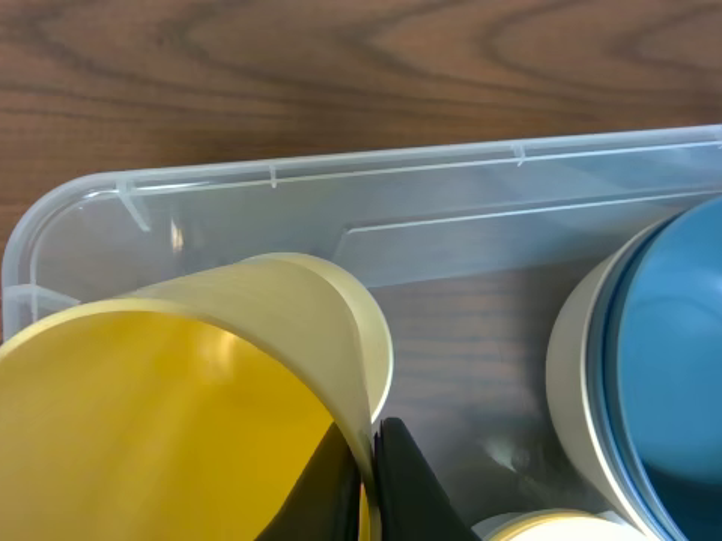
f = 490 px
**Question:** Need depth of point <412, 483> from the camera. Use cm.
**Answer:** ~6.7 centimeters

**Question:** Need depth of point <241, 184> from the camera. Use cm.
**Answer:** ~14.1 centimeters

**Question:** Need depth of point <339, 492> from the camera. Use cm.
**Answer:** ~6.6 centimeters

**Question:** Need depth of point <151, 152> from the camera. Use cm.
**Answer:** ~28.0 centimeters

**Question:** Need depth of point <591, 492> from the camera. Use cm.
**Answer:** ~27.0 centimeters

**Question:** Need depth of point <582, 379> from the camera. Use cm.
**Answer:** ~20.7 centimeters

